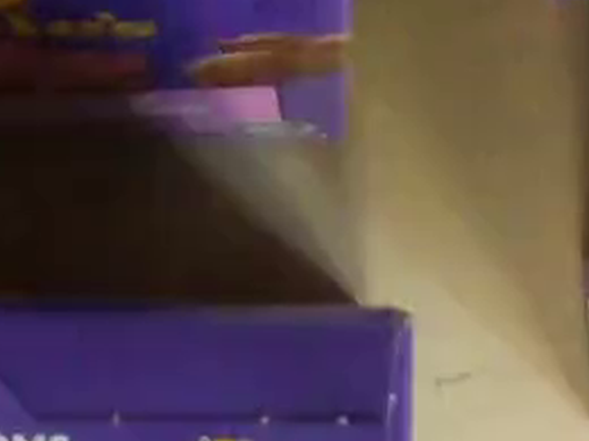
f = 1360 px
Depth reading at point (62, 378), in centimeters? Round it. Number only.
17
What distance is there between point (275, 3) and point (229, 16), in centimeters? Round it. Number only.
1
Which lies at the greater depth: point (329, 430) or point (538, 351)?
point (538, 351)
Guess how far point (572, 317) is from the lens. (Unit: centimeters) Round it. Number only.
37
